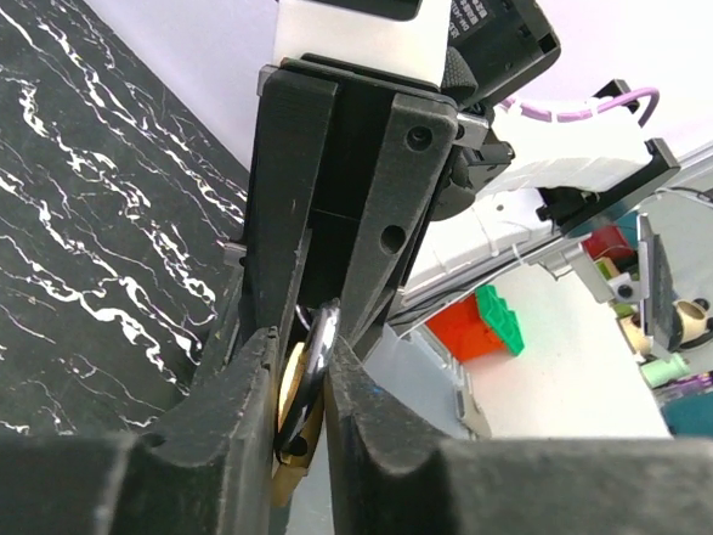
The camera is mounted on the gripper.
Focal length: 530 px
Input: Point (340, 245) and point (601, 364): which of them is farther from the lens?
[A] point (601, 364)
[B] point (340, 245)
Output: A
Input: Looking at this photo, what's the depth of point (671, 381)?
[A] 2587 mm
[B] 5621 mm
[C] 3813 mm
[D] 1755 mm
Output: A
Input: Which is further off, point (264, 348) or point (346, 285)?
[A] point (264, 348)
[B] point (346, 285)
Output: B
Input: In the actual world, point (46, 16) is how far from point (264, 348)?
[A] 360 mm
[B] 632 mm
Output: B
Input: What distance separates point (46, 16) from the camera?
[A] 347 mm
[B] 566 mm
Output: B
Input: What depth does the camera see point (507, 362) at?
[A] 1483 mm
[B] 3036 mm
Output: B
